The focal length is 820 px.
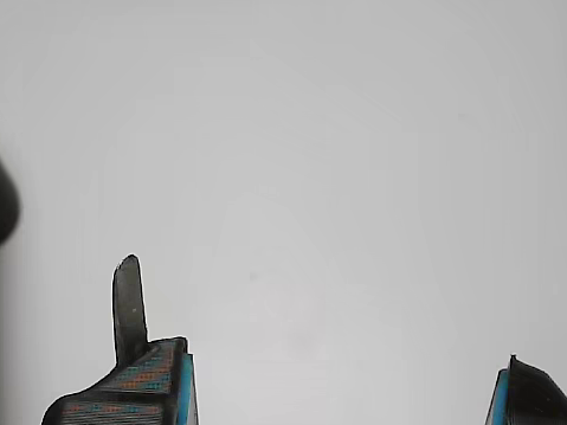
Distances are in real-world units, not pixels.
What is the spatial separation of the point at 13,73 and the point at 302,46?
141mm

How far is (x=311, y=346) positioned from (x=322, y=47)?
0.469 ft

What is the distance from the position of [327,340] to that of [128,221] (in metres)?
0.10

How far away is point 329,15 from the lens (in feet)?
1.26

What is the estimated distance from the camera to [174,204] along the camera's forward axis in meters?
0.34

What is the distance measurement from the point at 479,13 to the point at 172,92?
0.16 m

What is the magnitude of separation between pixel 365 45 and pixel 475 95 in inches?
2.25

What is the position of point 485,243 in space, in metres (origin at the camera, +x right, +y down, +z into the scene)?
(0.085, 0.013, 0.333)

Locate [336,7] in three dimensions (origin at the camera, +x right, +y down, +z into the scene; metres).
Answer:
(0.026, -0.100, 0.388)

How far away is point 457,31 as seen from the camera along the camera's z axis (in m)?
0.38

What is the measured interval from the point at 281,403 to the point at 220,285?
54 mm

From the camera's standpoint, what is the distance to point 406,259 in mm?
331

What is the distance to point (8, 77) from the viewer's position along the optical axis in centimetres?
37.4

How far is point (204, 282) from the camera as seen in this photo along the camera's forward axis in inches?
12.90

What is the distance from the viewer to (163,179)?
0.35m

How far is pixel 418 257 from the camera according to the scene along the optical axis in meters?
0.33

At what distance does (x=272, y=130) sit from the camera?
358mm

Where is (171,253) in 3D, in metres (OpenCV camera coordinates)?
(-0.046, 0.017, 0.333)
